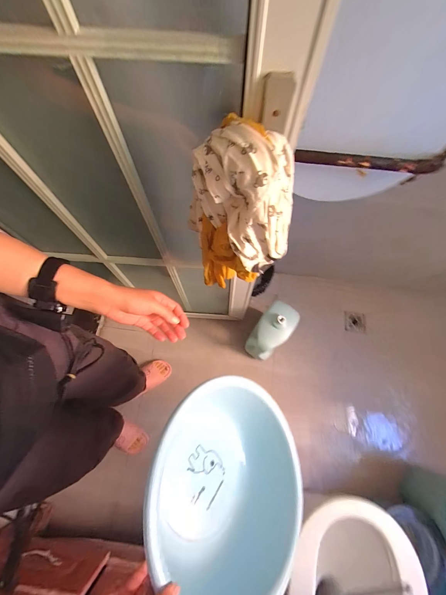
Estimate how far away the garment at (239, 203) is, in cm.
34.7
